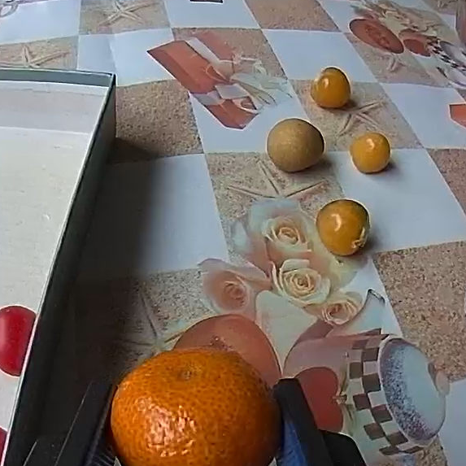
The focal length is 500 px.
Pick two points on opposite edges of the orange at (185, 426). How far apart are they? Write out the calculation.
True size ≈ 3.6 cm
Edges: (111, 426), (280, 426)
Size in the image = 280 - 111 = 169 px
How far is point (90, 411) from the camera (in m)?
0.102
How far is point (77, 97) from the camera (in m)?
0.228
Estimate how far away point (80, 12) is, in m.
0.328
